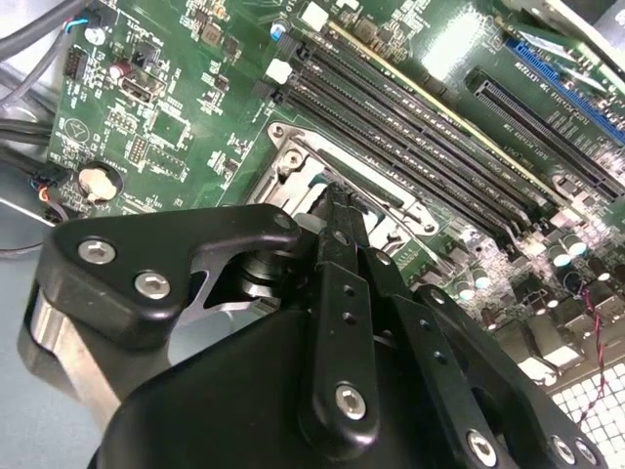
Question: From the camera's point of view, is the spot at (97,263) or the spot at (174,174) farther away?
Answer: The spot at (174,174).

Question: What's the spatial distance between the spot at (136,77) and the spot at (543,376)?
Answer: Around 26.7 cm.

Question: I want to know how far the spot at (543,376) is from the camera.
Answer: Around 22.5 cm.

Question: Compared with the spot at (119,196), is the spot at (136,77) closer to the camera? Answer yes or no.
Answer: Yes.

